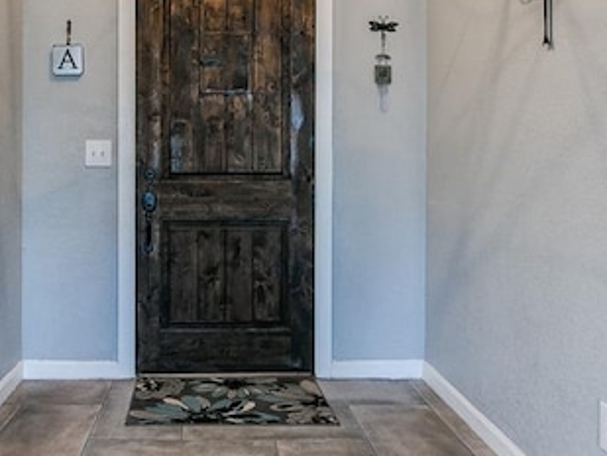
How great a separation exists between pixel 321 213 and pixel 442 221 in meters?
0.57

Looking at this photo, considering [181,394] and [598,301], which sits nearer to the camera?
[598,301]

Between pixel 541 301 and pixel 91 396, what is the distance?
1963 millimetres

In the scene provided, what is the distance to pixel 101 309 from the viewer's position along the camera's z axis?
10.8 feet

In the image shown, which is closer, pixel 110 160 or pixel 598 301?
pixel 598 301

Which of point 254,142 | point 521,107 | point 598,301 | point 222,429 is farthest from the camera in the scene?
point 254,142

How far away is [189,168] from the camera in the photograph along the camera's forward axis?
3275 millimetres

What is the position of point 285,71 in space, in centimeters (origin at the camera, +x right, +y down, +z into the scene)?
(-9, -77, 326)

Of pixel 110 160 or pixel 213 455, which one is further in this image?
pixel 110 160

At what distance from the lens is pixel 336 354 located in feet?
11.4

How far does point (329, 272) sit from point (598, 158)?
5.52 feet

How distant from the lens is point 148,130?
3218 millimetres

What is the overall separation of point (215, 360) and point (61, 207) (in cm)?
106

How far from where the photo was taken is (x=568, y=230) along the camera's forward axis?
2.11 metres

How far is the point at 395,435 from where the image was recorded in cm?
283

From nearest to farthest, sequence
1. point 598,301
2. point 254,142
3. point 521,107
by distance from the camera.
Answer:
point 598,301 < point 521,107 < point 254,142

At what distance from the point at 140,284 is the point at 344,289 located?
1001 millimetres

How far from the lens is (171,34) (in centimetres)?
317

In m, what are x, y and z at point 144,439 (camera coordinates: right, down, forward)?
(-0.62, 0.80, 2.67)

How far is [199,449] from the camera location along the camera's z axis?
260cm

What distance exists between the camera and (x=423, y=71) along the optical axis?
336 centimetres

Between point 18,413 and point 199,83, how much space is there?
65.7 inches

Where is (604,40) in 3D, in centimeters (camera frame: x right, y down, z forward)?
(80, -51, 186)
